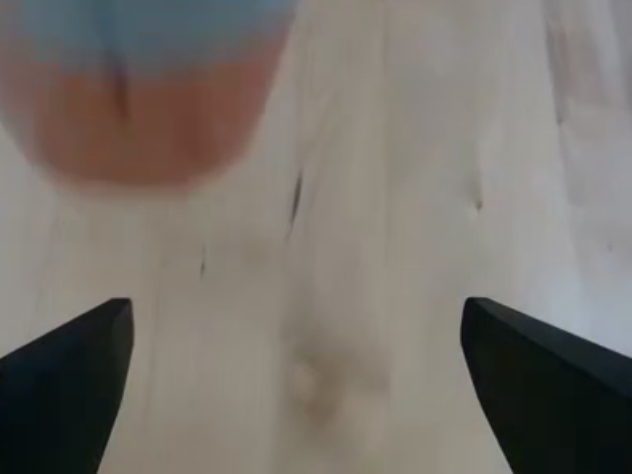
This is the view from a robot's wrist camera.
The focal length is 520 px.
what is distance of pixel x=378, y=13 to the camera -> Maybe 10.9in.
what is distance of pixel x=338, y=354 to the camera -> Maybe 8.4in.
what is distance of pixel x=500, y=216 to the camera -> Maybe 10.2in.
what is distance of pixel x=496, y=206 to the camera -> Maybe 10.2in.
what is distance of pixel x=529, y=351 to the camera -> Maybe 3.5in.
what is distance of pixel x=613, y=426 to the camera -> Maybe 2.9in.
